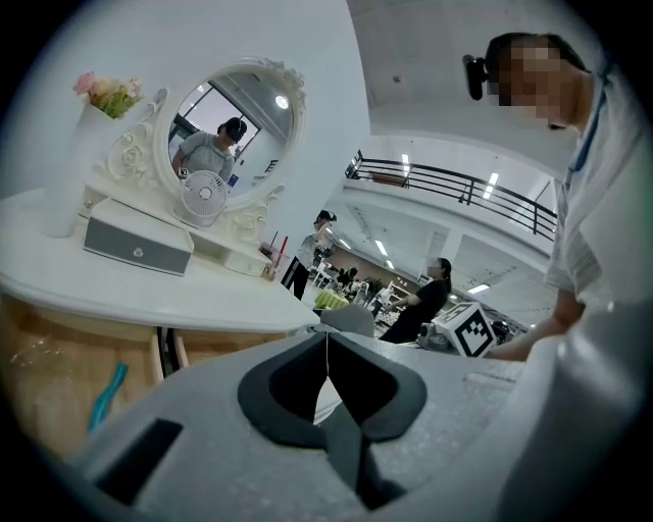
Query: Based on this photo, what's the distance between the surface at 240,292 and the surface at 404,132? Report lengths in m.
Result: 5.08
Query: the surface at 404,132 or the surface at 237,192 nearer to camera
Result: surface at 237,192
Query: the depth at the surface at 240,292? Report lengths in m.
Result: 0.43
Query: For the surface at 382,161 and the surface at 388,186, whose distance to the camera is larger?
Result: surface at 382,161
